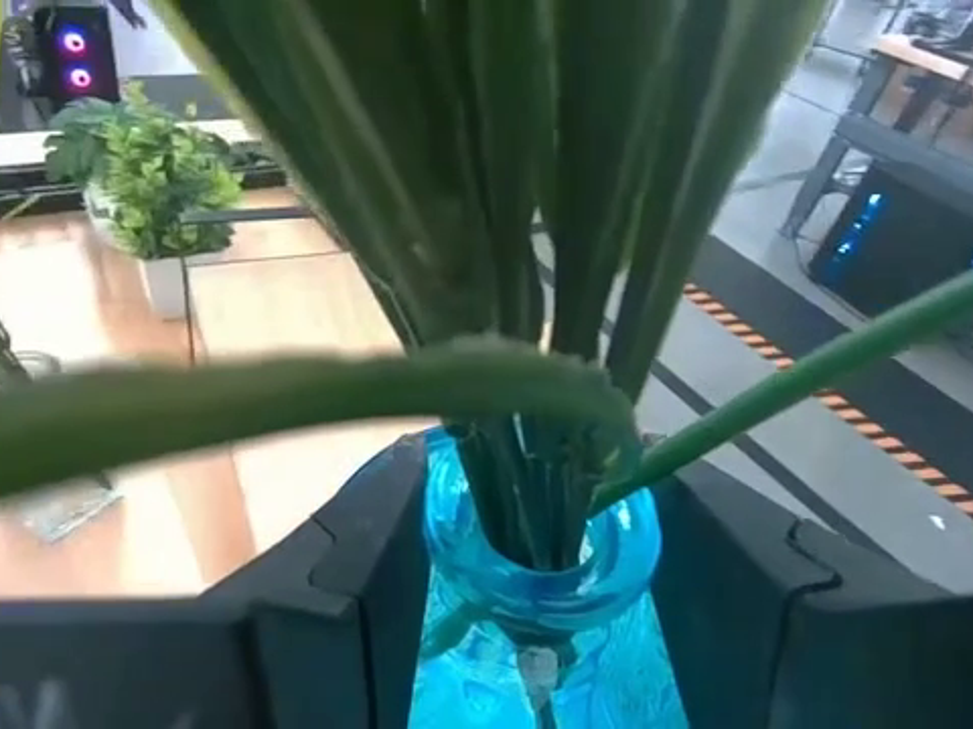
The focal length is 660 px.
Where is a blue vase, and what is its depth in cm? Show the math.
Location: (584, 661)
Endpoints: (430, 579), (649, 579)
Span in the image = 649 - 430 = 219 px
Actual span ≈ 2.9 cm
Depth = focal length · actual span / span in the image = 660 · 2.9 / 219 = 8.7 cm
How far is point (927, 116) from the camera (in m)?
2.784
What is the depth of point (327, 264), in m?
0.407
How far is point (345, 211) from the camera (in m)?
0.062
